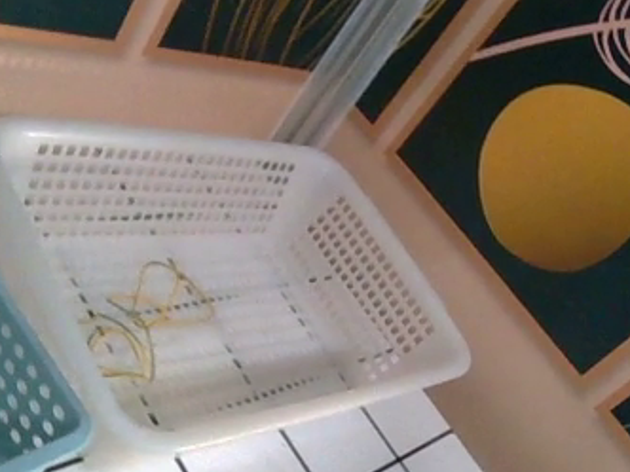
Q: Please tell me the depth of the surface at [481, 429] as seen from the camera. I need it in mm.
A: It's roughly 769 mm from the lens.
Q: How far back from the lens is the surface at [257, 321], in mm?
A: About 668 mm.
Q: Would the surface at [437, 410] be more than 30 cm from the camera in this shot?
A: Yes
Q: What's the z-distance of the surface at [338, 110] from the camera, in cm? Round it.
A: Looks like 86 cm.
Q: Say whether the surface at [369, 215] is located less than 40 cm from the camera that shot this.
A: No
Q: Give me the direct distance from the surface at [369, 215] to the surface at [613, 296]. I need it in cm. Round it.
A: Just about 24 cm.
